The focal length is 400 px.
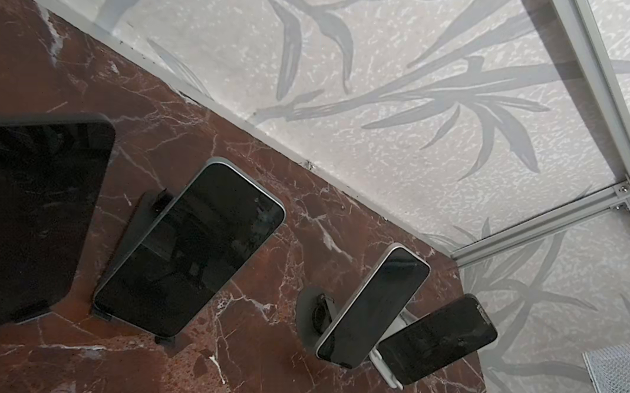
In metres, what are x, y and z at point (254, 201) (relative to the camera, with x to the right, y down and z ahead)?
(-0.043, 0.003, 0.290)

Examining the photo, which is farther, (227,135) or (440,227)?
(440,227)

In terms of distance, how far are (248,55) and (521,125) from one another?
43.0 centimetres

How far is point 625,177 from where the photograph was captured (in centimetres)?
72.8

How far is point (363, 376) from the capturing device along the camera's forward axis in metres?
0.514

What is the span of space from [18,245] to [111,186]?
154mm

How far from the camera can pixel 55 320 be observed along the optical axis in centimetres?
30.1

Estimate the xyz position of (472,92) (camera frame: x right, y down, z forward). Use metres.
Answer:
(0.227, -0.140, 0.556)

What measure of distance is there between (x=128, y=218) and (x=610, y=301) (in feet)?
2.634

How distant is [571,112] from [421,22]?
0.308m

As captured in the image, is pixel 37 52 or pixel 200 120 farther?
pixel 200 120

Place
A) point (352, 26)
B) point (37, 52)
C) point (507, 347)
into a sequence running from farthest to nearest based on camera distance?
point (507, 347)
point (352, 26)
point (37, 52)

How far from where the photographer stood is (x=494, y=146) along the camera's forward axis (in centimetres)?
65.1

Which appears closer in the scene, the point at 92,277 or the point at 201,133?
the point at 92,277

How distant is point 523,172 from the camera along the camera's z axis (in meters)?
0.708

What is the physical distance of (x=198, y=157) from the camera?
46.2cm

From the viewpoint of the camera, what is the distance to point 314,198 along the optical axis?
59.0 centimetres

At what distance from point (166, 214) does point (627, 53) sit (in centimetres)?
60.3

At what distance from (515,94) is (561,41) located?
0.088 metres

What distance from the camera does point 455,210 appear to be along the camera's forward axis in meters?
0.796

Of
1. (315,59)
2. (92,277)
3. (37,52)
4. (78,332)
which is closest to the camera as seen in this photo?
(78,332)

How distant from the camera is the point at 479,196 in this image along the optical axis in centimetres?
76.0

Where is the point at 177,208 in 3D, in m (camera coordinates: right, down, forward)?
(-0.094, 0.008, 0.280)
